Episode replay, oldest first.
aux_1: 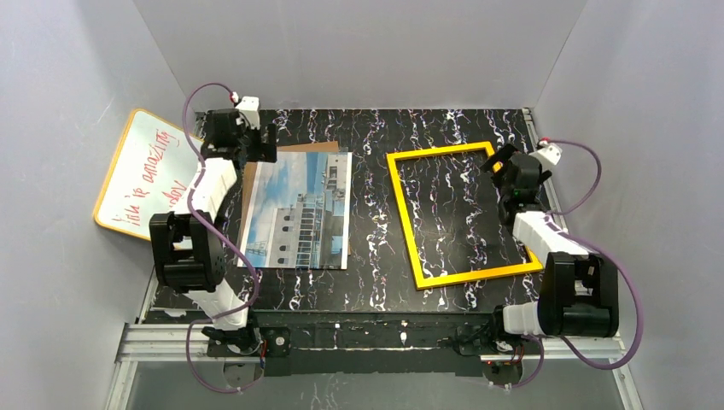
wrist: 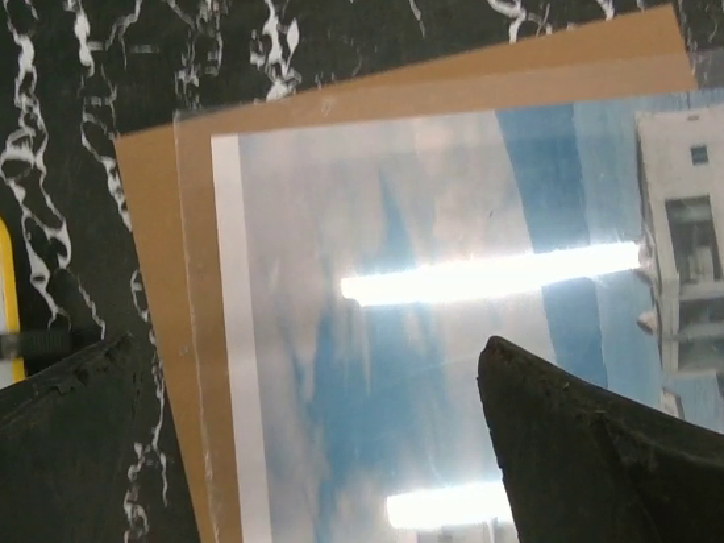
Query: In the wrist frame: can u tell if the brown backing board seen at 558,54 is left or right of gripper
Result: That's right.
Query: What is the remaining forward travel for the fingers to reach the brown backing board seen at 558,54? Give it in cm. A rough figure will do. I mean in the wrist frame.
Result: Approx. 20 centimetres.
